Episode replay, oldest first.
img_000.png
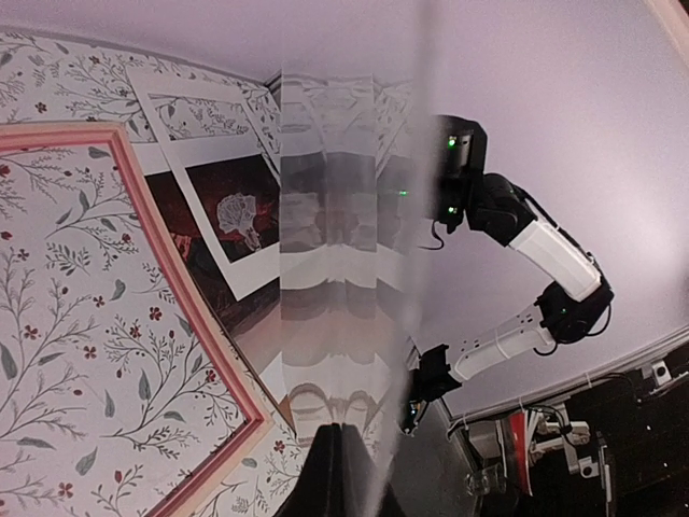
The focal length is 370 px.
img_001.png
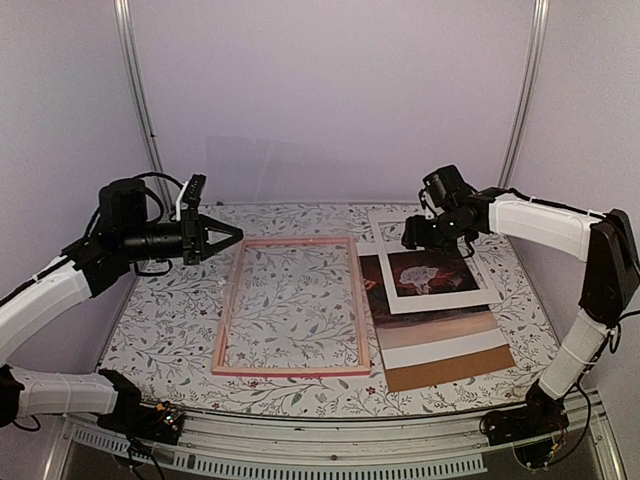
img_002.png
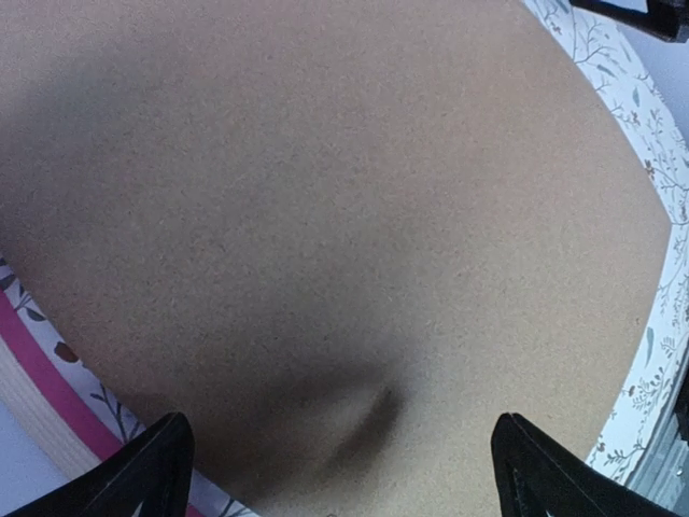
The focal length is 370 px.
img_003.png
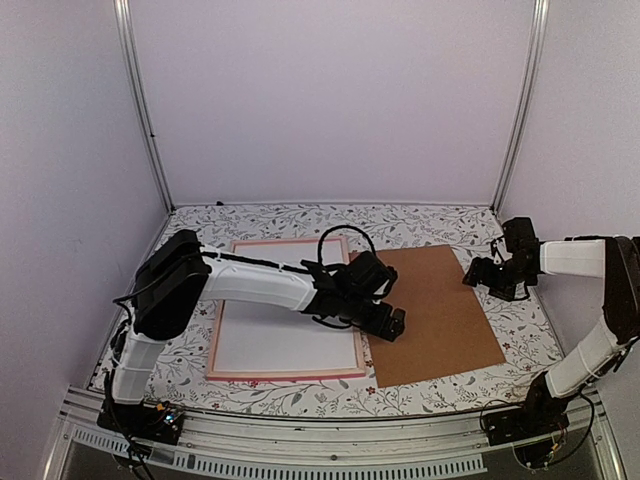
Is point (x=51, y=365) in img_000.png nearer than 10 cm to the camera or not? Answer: no
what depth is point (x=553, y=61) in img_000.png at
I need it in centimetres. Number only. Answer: 63.4
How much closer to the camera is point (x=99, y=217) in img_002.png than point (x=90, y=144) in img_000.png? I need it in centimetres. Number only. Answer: 26.4
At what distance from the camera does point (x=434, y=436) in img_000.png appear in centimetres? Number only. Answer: 77.9
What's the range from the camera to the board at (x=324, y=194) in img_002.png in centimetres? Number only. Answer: 12.9
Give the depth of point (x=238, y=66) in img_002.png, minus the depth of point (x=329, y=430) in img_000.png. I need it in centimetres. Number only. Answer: 4.1
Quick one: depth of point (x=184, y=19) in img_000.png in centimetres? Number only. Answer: 51.5
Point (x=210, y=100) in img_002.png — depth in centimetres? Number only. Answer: 12.1
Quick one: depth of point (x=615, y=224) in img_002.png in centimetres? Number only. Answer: 18.4
